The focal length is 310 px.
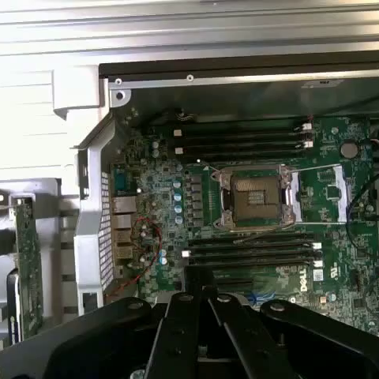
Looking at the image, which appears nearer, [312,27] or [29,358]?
[29,358]

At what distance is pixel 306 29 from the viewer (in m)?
0.392

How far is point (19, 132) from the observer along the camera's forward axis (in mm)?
384

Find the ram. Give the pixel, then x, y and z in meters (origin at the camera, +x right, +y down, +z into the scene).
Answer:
(27,260), at (-0.168, 0.074, 0.312)

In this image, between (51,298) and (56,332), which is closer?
(56,332)

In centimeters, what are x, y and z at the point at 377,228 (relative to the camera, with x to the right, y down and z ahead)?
(22.3, 4.6, 37.6)

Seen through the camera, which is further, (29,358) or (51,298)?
(51,298)

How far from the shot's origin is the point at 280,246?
36.7 centimetres

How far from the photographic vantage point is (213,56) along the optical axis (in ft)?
1.281

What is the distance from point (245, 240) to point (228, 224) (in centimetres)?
2.8

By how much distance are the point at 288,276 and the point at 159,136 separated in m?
0.226

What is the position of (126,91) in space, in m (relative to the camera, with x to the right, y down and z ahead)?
(-0.045, -0.070, 0.219)

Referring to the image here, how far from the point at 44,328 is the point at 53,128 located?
24.0 centimetres

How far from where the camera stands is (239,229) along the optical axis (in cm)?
36.7

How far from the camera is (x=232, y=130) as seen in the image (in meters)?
0.372

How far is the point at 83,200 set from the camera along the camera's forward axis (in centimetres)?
22.7

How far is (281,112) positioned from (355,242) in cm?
17.8

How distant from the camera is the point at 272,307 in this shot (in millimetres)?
107
